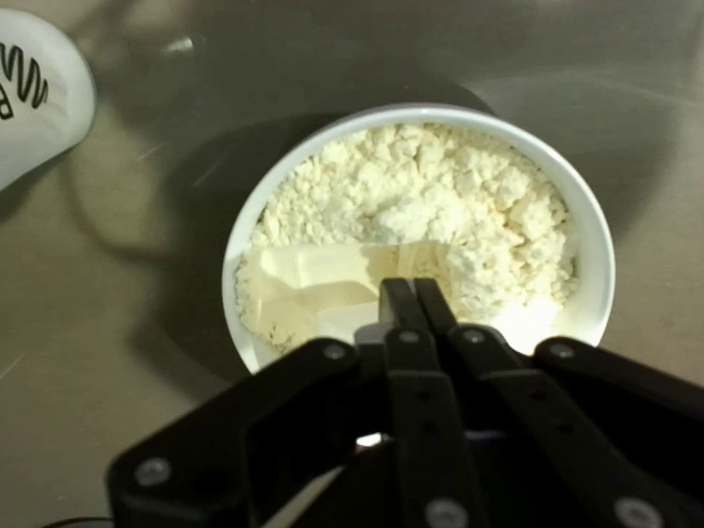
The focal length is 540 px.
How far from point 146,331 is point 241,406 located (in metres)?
0.243

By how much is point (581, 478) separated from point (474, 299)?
0.497ft

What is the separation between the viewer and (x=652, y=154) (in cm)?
27.3

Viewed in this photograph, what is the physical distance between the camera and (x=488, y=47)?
0.252 m

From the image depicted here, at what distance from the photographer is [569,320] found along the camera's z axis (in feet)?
0.779

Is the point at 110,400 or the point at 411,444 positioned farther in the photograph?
the point at 110,400

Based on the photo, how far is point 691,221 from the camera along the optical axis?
28.8 centimetres

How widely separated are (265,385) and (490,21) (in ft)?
0.689

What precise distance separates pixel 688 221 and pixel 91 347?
34.3 centimetres

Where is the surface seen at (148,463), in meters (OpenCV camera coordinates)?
(-0.033, 0.032, 0.085)

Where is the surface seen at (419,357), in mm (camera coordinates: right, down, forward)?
(15, 21, 122)

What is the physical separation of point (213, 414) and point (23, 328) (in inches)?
11.19

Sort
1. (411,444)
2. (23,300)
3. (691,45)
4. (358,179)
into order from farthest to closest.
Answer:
1. (23,300)
2. (691,45)
3. (358,179)
4. (411,444)

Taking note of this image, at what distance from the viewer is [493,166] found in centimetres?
21.9

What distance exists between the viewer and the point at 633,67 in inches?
10.08

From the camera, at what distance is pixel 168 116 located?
265mm

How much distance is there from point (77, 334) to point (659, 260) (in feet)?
1.101

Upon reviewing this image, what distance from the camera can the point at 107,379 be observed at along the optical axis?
335 millimetres

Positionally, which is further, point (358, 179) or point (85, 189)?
point (85, 189)

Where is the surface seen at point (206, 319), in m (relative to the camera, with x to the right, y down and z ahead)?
(-0.087, 0.033, 0.315)

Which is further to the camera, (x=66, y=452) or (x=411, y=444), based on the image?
(x=66, y=452)

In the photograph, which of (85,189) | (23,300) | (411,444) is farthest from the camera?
(23,300)

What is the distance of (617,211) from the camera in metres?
0.286
